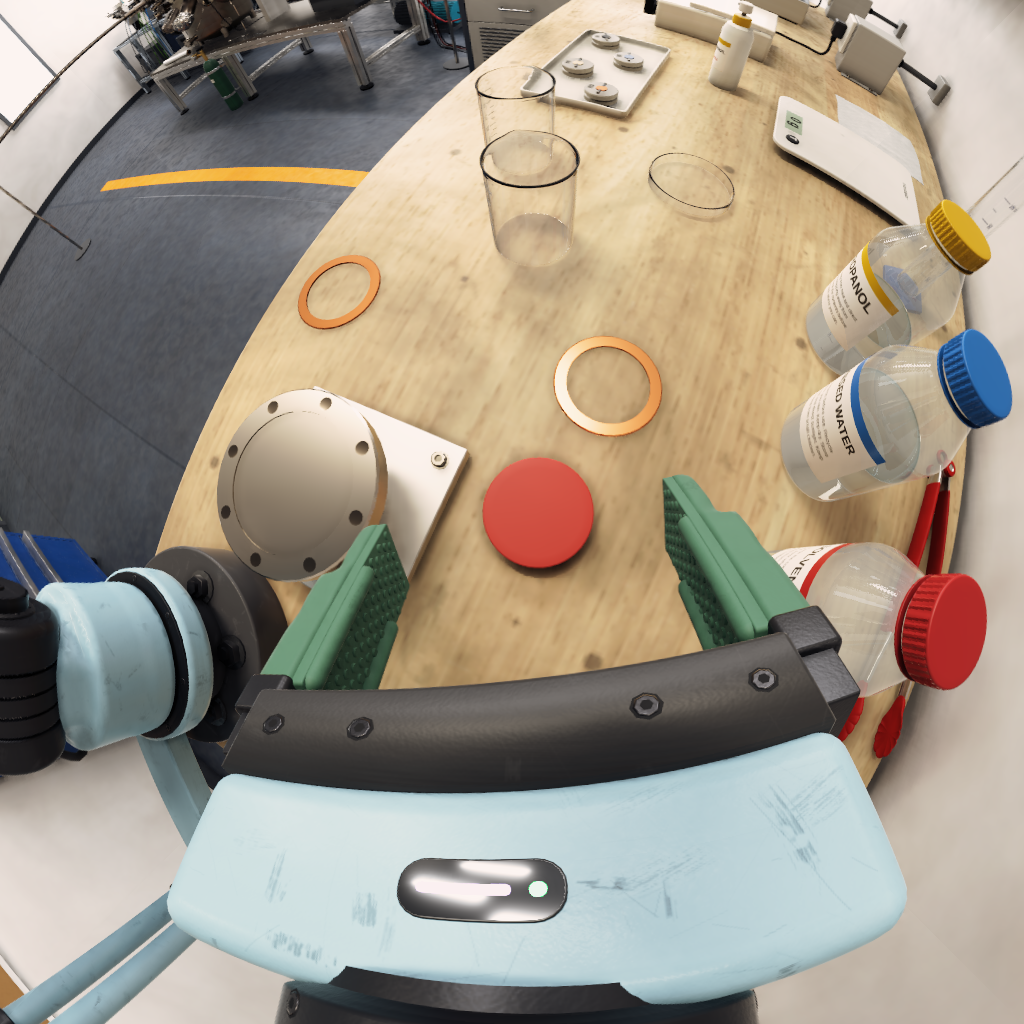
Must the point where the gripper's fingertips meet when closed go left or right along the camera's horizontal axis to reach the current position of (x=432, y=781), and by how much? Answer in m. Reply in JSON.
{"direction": "left", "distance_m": 0.016}

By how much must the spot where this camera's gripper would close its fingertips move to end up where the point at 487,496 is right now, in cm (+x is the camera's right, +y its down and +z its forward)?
(-2.2, -1.9, 14.3)

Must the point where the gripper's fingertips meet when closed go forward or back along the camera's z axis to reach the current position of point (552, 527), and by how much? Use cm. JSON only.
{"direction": "forward", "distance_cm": 13.8}

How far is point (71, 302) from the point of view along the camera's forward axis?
5.069 ft

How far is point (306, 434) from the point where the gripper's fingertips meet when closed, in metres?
0.158

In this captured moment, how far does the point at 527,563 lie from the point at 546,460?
2.74 inches

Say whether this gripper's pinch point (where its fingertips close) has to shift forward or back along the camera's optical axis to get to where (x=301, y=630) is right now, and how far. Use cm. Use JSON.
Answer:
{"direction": "back", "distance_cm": 5.1}

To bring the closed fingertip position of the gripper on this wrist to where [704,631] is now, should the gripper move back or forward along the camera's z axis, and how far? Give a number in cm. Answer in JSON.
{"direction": "back", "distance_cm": 4.6}

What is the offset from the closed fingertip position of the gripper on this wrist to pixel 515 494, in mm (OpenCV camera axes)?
(-3, -20, 142)

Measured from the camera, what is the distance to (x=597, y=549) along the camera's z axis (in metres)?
0.303

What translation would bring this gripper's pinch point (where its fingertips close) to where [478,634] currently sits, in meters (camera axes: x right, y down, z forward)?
(-0.029, 0.077, 0.149)

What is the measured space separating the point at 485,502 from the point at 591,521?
71mm

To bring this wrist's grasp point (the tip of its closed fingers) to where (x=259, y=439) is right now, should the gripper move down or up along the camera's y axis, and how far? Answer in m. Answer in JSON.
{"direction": "up", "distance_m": 0.052}

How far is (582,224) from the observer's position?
1.102 ft

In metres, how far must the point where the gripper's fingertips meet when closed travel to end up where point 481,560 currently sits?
0.159

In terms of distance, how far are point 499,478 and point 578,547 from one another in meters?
0.070

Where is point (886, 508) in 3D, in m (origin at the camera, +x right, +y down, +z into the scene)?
(0.323, -0.003, 0.289)

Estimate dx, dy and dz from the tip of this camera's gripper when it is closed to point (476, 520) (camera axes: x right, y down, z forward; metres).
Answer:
(-0.030, -0.002, 0.158)

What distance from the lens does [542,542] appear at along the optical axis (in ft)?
0.953

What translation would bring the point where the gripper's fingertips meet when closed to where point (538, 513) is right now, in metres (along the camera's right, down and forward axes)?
(0.012, -0.007, 0.140)
